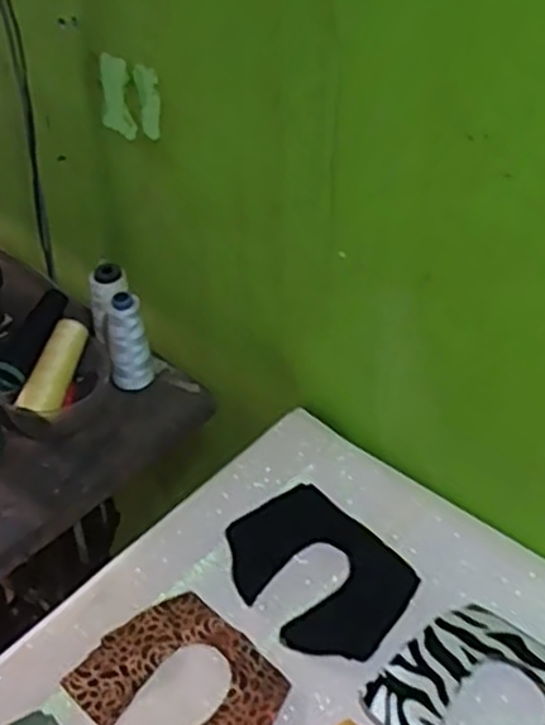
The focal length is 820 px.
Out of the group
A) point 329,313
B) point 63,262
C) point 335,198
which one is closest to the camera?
point 335,198

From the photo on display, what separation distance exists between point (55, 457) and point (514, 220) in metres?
0.508

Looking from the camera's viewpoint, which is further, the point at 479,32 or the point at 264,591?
the point at 264,591

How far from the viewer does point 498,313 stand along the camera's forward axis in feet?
2.090

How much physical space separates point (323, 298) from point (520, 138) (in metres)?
0.272

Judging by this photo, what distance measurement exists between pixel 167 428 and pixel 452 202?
15.58 inches

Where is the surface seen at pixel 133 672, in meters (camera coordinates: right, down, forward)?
(-0.109, 0.239, 0.658)

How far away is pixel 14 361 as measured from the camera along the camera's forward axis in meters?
0.843

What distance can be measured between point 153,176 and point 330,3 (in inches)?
13.25

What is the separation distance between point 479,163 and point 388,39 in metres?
0.109

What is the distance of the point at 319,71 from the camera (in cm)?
63.3

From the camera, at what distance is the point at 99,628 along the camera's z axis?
67.5cm

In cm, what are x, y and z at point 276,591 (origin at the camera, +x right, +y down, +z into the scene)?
(0.1, 18.9, 71.2)

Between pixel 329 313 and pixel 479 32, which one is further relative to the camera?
pixel 329 313

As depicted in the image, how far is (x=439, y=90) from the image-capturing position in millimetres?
576

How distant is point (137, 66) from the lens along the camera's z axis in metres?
0.763

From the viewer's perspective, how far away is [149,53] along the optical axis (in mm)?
759

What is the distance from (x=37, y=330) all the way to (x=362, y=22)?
462 mm

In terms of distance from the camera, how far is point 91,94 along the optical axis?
84.7cm

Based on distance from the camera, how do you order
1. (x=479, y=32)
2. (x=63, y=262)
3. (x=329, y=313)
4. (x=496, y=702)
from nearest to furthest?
(x=479, y=32) < (x=496, y=702) < (x=329, y=313) < (x=63, y=262)

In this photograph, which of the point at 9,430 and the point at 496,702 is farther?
the point at 9,430

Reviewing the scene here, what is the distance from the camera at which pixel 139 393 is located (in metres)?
0.896

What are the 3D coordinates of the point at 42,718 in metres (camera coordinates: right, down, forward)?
(-0.168, 0.256, 0.611)
